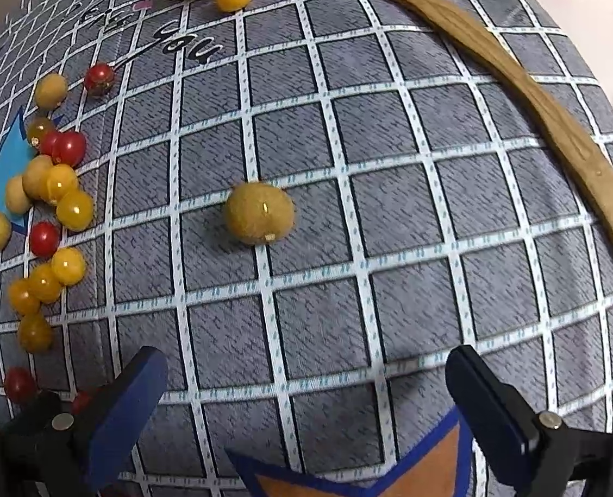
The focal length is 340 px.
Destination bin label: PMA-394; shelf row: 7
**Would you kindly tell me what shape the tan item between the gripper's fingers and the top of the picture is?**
It is round, like a small ball.

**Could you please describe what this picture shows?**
A gripper is held over a dark grey cloth with a pale grid pattern, where one round tan item sits near the middle, more small red, yellow and tan round items lie along the left, and a long wooden object is at the upper right.

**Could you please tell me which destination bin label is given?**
The destination bin label is PMA-394.

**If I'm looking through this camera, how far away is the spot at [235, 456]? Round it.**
about 5 inches

